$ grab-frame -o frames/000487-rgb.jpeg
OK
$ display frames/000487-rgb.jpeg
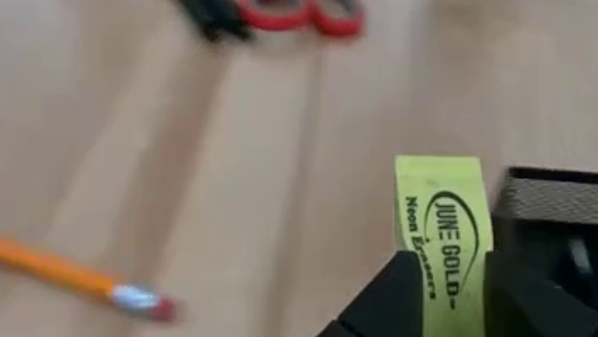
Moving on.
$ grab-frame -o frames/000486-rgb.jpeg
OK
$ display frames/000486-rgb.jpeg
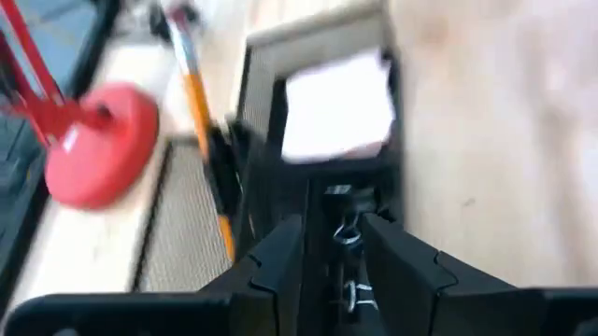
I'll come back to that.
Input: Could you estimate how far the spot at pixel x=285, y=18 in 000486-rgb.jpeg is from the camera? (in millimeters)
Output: 297
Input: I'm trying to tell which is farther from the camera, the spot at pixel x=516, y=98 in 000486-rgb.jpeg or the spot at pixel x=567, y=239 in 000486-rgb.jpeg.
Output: spot at pixel x=516, y=98 in 000486-rgb.jpeg
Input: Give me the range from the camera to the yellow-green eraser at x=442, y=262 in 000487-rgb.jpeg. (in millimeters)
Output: 94
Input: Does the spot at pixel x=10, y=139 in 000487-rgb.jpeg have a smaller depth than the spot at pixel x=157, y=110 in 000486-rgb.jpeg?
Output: Yes
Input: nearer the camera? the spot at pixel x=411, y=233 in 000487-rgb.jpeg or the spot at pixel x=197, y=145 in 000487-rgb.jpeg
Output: spot at pixel x=411, y=233 in 000487-rgb.jpeg
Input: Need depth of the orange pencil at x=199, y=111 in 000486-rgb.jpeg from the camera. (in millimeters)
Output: 143
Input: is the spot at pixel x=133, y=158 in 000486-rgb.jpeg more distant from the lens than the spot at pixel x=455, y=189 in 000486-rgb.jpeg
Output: Yes
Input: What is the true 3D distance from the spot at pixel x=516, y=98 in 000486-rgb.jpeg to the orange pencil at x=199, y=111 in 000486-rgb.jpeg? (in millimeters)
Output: 186
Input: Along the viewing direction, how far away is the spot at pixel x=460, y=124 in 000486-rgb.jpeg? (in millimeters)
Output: 193
